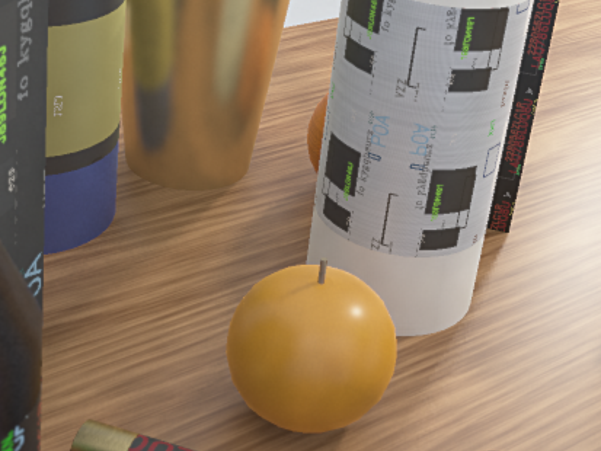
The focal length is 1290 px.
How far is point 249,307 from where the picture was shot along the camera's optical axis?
0.471 metres

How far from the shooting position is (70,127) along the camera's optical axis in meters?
0.549

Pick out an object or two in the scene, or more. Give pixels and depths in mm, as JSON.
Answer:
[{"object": "cup", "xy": [200, 50], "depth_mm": 590}]

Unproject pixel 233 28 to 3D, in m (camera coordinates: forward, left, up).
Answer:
(0.587, 0.031, 0.090)

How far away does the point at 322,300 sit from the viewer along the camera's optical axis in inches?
18.25

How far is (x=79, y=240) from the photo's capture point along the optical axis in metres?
0.583

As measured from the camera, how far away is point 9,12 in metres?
0.406

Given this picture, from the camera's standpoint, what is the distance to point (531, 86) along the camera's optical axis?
1.957 ft

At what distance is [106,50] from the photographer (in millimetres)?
547

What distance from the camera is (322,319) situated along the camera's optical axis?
458 mm
